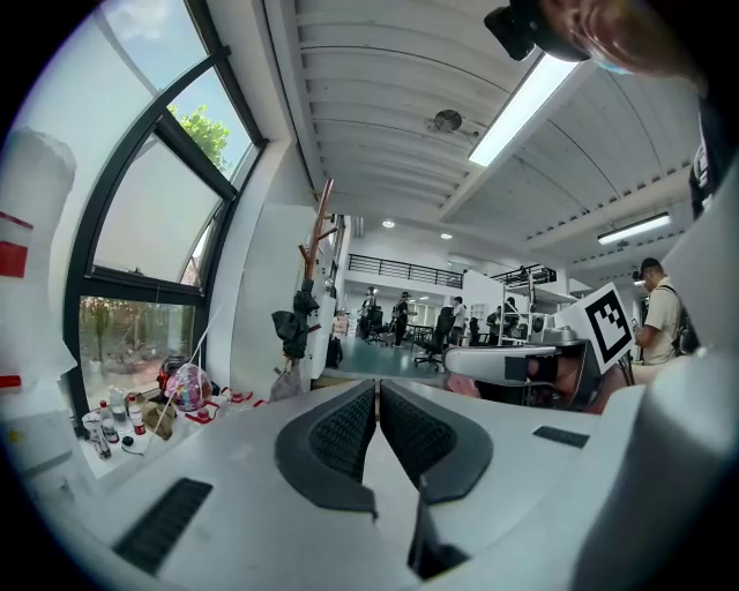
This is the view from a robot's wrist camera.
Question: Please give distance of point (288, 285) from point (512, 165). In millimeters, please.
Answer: Roughly 2462 millimeters.

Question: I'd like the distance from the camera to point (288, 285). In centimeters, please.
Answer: Roughly 108.3 centimeters.

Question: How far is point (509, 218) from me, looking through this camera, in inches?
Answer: Roughly 87.9 inches.

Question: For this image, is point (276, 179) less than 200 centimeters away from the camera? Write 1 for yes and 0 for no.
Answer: 1

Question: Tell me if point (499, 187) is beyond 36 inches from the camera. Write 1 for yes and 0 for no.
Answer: 1

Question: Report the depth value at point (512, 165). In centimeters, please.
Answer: Roughly 131.2 centimeters.

